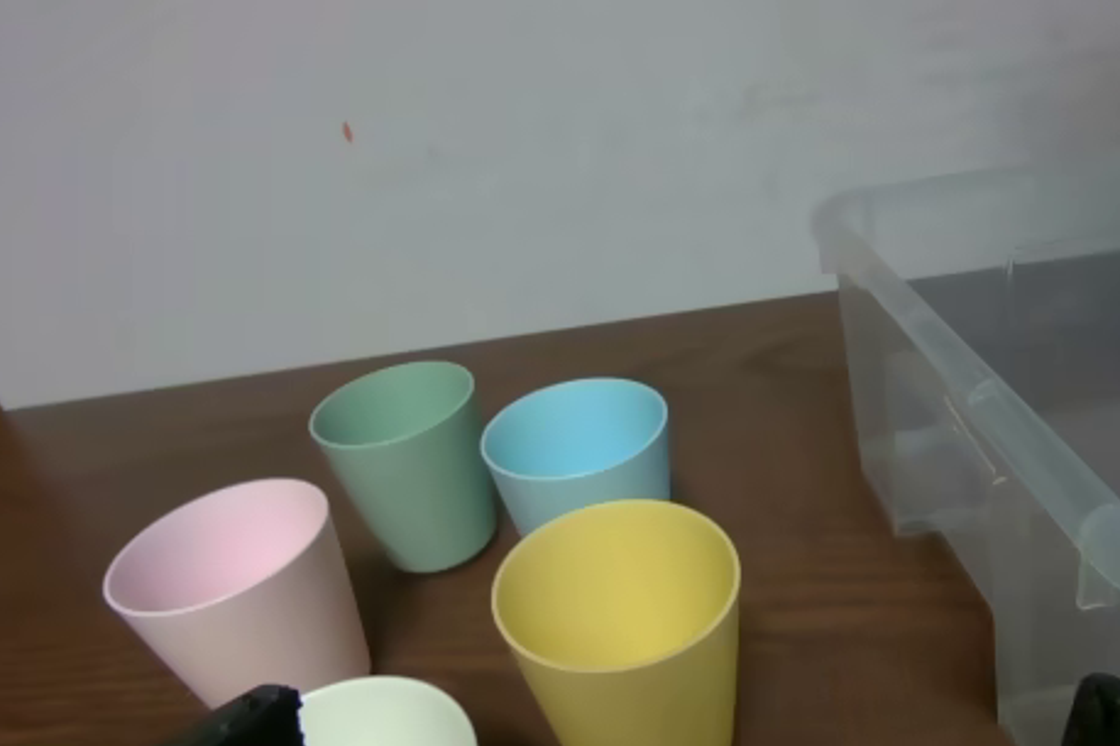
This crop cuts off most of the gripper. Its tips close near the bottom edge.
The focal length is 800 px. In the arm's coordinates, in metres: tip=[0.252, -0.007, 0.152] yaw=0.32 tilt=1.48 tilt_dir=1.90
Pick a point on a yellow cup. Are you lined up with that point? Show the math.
Yellow cup: pixel (617, 585)
Spot straight below the gripper: below the picture
Error right in the picture ≈ -0.031 m
Error up in the picture ≈ 0.151 m
Picture right, in the arm's axes = (cos(yaw), sin(yaw)) = (cos(0.32), sin(0.32)) = (0.949, 0.315)
Picture up, in the arm's axes = (-sin(yaw), cos(yaw)) = (-0.315, 0.949)
Move = error right × picture right + error up × picture up = -0.031 × (0.949, 0.315) + 0.151 × (-0.315, 0.949) = (-0.077, 0.134) m
New position = tip + move = (0.252, -0.007) + (-0.077, 0.134) = (0.175, 0.127) m
Distance to move = √((-0.077)² + 0.134²) = 0.155 m
Lined up (within 0.02 m)? 0.155 ≥ 0.02, so no
